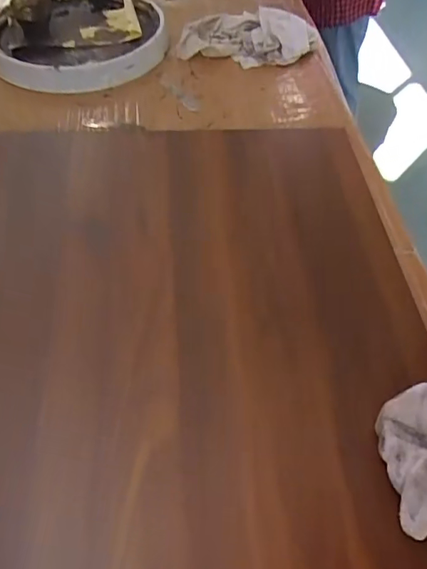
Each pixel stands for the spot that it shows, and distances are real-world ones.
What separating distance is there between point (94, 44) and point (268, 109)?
1.027 feet

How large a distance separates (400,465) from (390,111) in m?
2.472

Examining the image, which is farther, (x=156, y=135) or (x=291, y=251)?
(x=156, y=135)

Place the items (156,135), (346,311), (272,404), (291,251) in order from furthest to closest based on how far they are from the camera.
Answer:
(156,135) → (291,251) → (346,311) → (272,404)

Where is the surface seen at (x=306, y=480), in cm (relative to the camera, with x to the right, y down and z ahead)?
(7.8, 16.5, 40.1)

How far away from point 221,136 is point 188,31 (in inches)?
11.28

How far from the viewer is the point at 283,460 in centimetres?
41.1

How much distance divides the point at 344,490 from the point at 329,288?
0.221m

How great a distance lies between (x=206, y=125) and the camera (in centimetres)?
75.0

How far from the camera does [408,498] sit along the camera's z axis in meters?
0.345

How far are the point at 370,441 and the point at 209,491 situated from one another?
150 millimetres

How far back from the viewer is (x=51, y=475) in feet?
1.551

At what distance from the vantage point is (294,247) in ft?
1.921

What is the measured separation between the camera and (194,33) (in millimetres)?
847

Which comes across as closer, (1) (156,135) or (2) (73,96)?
(1) (156,135)

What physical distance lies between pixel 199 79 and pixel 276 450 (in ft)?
2.048

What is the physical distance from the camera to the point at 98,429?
1.596 ft

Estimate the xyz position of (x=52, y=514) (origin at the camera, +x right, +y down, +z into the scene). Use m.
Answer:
(-0.160, 0.228, 0.461)

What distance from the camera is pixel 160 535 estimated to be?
361 millimetres

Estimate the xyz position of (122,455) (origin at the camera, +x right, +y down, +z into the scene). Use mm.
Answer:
(-94, 177, 485)

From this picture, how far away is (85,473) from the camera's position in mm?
477

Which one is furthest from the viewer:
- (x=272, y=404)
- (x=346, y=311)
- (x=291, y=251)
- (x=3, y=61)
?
(x=3, y=61)

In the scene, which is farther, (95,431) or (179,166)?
(179,166)
